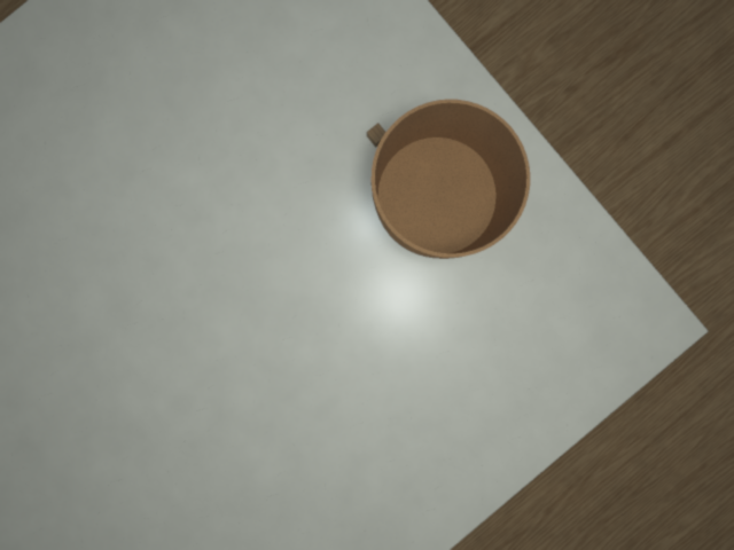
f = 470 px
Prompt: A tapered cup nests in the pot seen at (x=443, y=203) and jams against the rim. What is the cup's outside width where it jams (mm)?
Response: 177 millimeters

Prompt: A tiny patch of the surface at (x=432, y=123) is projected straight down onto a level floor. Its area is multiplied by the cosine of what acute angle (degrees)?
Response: 86 degrees

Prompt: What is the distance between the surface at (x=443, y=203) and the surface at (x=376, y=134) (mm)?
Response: 132 millimeters

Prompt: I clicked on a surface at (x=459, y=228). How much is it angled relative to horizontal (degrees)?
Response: 0 degrees

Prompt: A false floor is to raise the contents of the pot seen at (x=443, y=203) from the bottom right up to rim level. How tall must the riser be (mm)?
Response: 110 millimeters

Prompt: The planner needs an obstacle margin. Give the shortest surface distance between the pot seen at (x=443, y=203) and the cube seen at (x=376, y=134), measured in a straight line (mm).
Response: 20 millimeters

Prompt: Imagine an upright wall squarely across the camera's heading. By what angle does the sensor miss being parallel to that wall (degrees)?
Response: 89 degrees

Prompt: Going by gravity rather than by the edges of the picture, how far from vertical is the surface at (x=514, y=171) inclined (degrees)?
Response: 2 degrees

